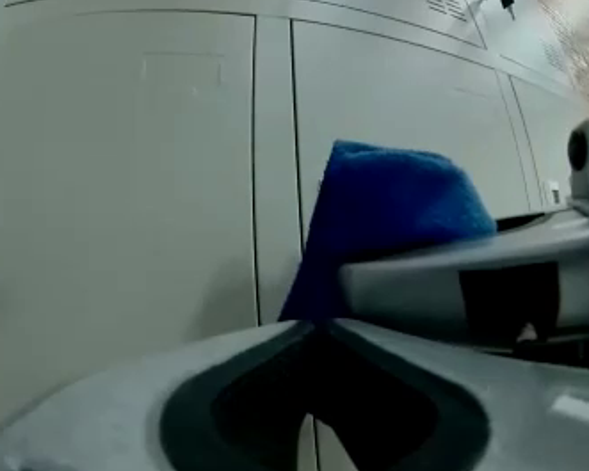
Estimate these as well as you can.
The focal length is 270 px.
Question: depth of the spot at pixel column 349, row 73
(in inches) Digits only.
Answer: 7.8

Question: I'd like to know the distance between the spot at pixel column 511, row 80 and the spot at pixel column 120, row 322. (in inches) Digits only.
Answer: 18.8

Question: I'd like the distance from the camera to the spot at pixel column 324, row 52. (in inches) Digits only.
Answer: 7.6

